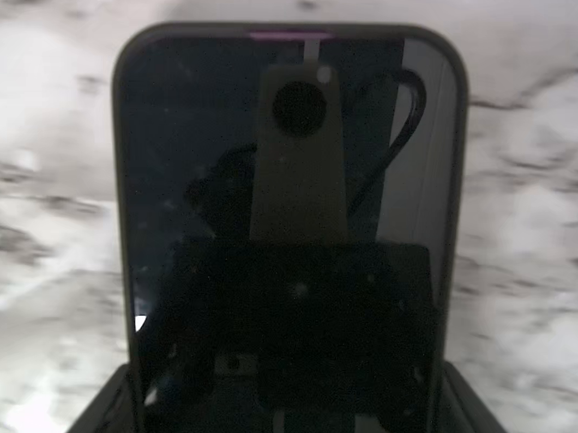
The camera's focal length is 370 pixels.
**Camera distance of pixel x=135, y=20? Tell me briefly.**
Approximately 0.082 m.

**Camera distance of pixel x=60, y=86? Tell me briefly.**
Approximately 0.087 m.

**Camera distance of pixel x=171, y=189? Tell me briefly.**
Approximately 0.078 m.

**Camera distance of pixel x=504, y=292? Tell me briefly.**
Approximately 0.095 m.

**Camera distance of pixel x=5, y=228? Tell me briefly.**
Approximately 0.097 m.

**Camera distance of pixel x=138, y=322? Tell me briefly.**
Approximately 0.086 m.

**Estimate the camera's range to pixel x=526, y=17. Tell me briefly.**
Around 0.079 m.

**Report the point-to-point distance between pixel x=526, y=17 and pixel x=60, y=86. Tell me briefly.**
My estimate is 0.111 m.

